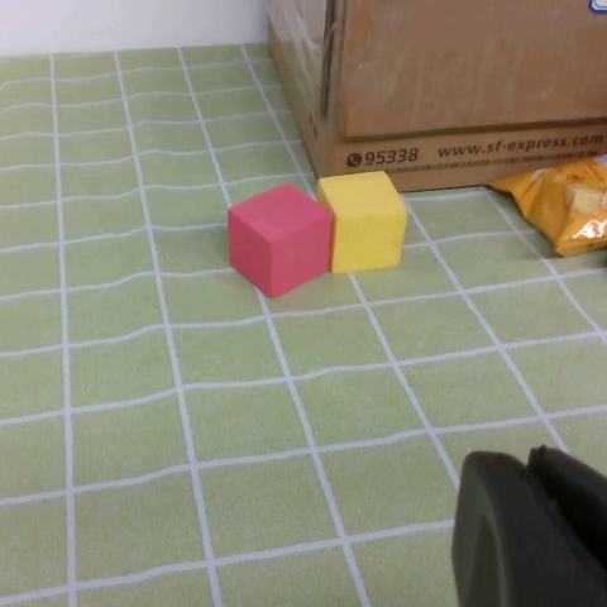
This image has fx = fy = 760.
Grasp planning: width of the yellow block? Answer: 3.6 centimetres
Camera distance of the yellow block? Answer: 37.6 centimetres
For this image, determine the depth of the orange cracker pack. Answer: 39.8 centimetres
